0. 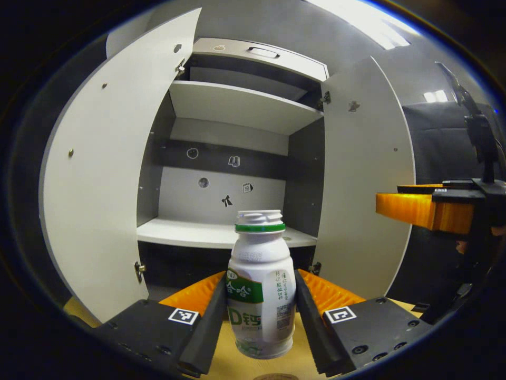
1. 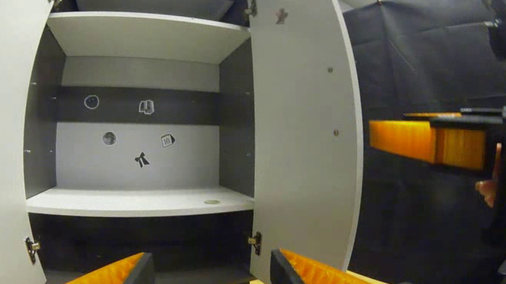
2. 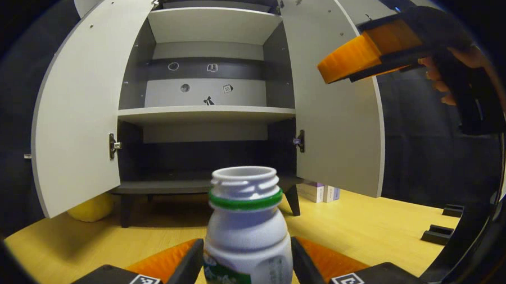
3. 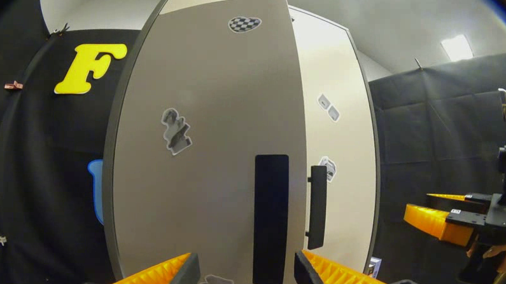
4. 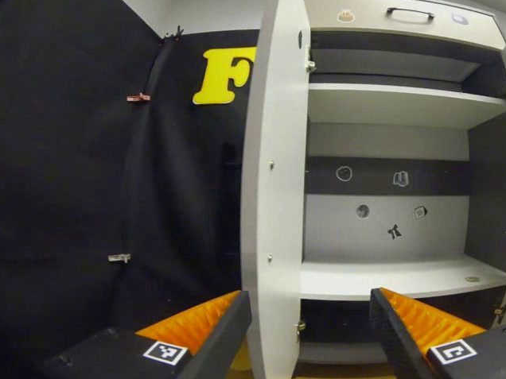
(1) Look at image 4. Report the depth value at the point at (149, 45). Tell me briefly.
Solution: 922 mm or so.
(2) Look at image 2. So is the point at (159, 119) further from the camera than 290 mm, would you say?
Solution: Yes
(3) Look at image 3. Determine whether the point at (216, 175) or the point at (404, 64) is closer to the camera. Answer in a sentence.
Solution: That's the point at (216, 175).
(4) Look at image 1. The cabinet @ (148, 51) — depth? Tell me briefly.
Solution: Estimated at 617 mm.
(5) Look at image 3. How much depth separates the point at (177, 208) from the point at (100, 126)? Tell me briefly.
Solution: Looks like 386 mm.
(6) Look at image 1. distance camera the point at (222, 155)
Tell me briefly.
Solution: Roughly 732 mm from the viewpoint.
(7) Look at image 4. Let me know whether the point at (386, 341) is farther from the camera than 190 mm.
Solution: No
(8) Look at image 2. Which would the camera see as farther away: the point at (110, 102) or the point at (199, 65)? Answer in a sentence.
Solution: The point at (199, 65) is farther.
